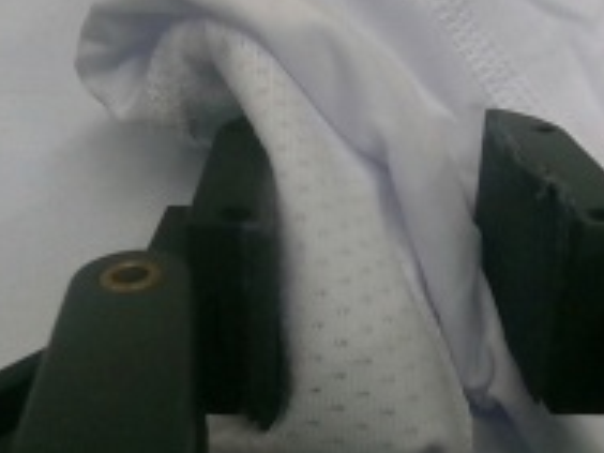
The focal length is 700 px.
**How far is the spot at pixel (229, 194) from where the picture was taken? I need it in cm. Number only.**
8.5

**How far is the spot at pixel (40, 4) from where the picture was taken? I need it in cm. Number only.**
12.1

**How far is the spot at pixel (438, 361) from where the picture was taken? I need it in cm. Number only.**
8.4

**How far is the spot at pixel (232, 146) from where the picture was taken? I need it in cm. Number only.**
9.7

